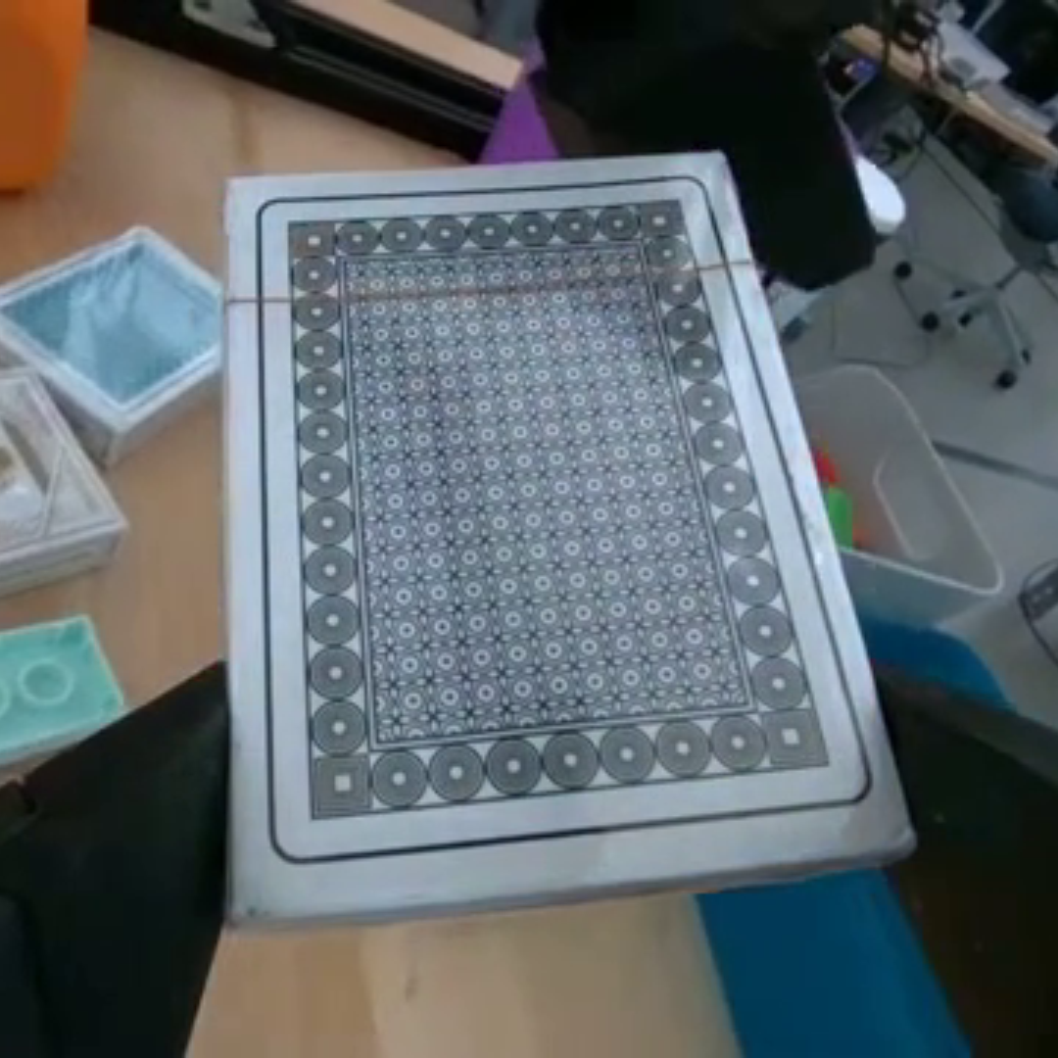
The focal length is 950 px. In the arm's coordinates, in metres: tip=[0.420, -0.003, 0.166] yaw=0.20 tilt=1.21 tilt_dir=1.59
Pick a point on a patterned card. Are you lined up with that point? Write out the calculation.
Patterned card: at (524, 515)
Where the gripper would land if lowered straight down: (551, 693)
Error right in the picture ≈ -0.010 m
Error up in the picture ≈ 0.010 m
Picture right, in the arm's axes = (cos(yaw), sin(yaw)) = (cos(0.20), sin(0.20)) = (0.980, 0.199)
Picture up, in the arm's axes = (-sin(yaw), cos(yaw)) = (-0.199, 0.980)
Move = error right · picture right + error up · picture up = -0.010 · (0.980, 0.199) + 0.010 · (-0.199, 0.980) = (-0.012, 0.008) m
New position = tip + move = (0.420, -0.003) + (-0.012, 0.008) = (0.408, 0.005) m
Length of the move = √((-0.012)² + 0.008²) = 0.014 m
Lined up (within 0.02 m)? 0.014 < 0.02, so yes
